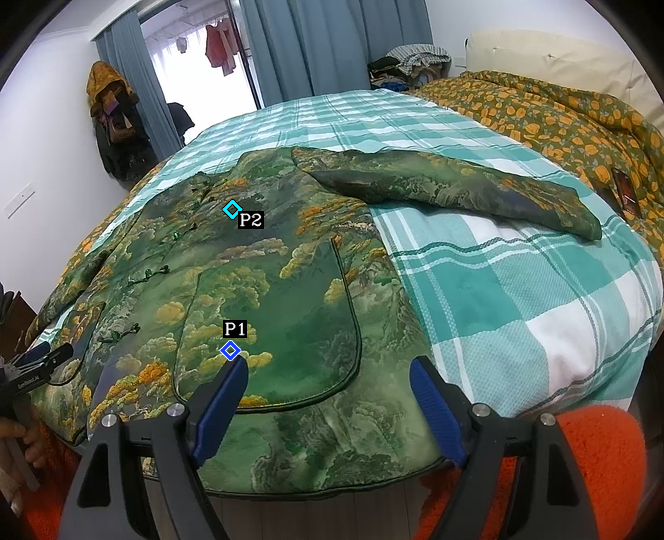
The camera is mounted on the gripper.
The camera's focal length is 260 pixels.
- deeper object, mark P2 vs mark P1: mark P2
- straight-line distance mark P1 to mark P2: 25.0 centimeters
